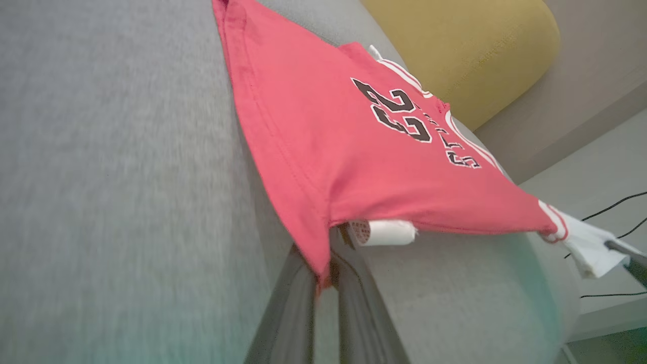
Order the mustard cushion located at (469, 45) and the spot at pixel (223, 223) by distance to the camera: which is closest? the spot at pixel (223, 223)
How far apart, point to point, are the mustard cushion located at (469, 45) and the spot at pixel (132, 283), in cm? 85.2 cm
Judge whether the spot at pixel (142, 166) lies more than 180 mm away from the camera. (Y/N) N
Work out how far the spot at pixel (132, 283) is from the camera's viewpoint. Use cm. 8.8 cm
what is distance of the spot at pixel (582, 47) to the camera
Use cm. 65.6 cm
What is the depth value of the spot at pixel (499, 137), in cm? 83.4 cm
